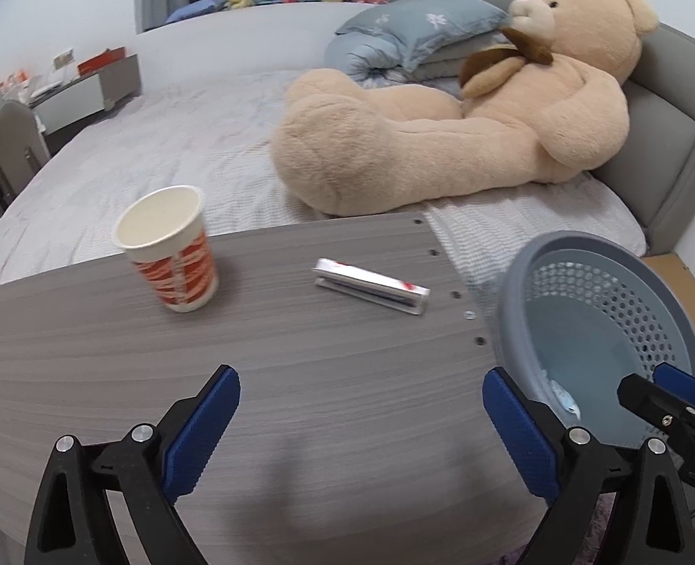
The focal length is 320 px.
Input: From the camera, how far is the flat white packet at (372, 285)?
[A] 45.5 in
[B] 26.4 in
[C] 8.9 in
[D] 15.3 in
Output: C
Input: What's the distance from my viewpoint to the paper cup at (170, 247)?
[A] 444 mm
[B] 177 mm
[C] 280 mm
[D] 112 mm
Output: B
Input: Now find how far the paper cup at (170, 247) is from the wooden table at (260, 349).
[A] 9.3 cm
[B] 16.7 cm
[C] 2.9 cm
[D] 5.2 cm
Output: A
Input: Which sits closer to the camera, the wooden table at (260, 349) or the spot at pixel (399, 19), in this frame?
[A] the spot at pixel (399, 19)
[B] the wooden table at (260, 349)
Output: B
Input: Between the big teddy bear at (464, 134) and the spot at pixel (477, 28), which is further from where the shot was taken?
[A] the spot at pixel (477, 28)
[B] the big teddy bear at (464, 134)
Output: A
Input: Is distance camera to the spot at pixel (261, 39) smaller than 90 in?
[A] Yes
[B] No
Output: A
